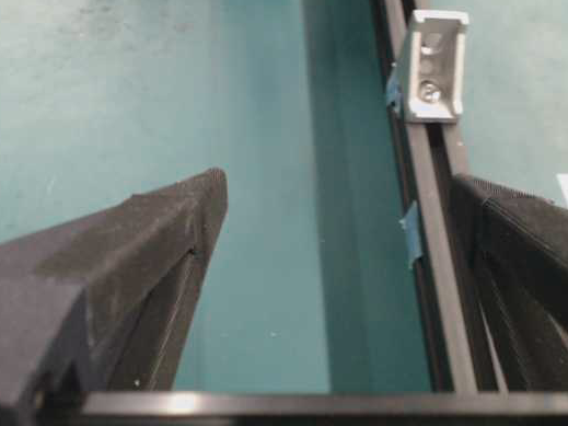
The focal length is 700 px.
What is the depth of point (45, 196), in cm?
24.6
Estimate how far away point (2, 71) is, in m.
0.276
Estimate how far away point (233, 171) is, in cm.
26.4
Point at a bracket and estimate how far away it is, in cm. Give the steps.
Location: (435, 68)
Opposite edges: (422, 123), (431, 10)
Apparent size = sqrt((431 - 422)^2 + (123 - 10)^2) = 113 px
Physical size: about 3.8 cm
Depth = focal length * physical size / apparent size = 700 * 3.8 / 113 = 23.5 cm
